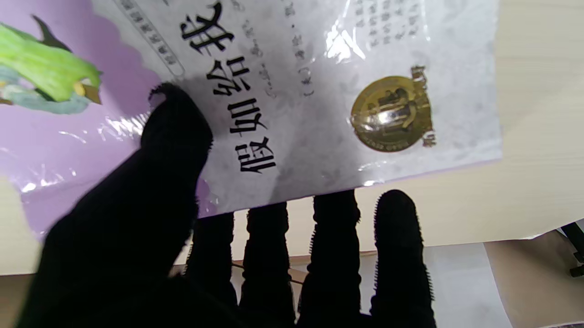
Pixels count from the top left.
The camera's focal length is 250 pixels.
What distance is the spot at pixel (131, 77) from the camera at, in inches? about 3.8 inches
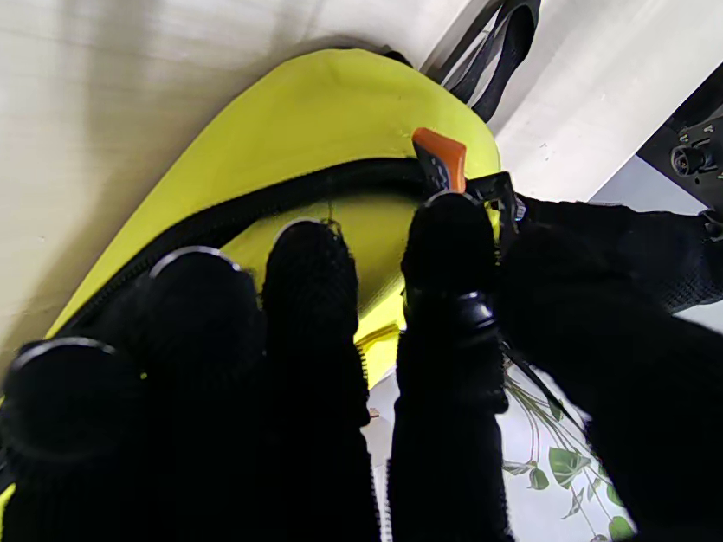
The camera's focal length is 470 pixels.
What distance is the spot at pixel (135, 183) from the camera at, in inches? about 6.0 inches
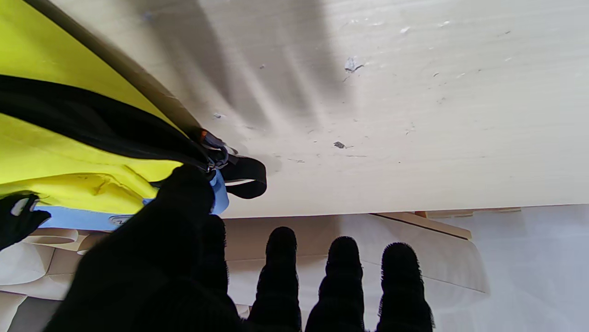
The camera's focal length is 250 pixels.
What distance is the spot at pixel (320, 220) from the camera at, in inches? about 21.7 inches
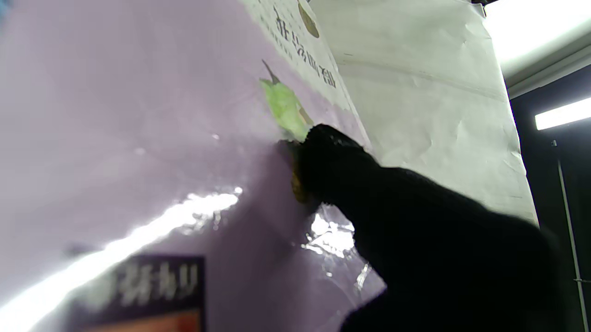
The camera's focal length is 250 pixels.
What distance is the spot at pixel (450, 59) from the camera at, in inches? about 28.8 inches
